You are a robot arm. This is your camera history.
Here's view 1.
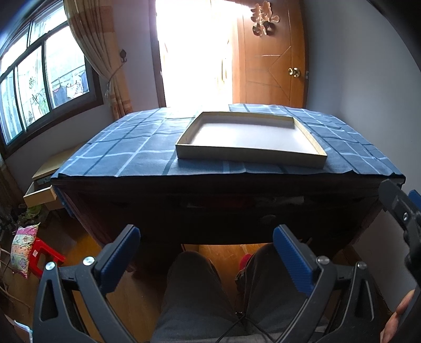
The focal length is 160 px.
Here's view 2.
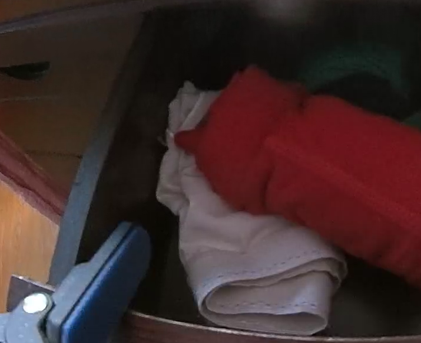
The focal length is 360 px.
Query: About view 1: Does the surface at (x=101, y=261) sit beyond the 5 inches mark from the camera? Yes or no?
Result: no
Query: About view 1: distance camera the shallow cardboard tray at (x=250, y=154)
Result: Close to 10.9 inches.
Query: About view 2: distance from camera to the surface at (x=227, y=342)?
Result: The depth is 3.7 inches.
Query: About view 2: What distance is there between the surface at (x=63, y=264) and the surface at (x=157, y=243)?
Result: About 2.3 inches.
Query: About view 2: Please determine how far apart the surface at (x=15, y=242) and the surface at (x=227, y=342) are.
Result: Close to 45.3 inches.
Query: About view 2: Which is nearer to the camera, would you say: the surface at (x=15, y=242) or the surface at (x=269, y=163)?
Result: The nearer one is the surface at (x=269, y=163).
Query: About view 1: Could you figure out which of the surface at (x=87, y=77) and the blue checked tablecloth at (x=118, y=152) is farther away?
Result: I'd go with the surface at (x=87, y=77).
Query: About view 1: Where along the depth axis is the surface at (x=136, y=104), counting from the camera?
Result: I'd estimate 50.6 inches.
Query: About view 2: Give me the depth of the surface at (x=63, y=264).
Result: I'd estimate 4.8 inches.
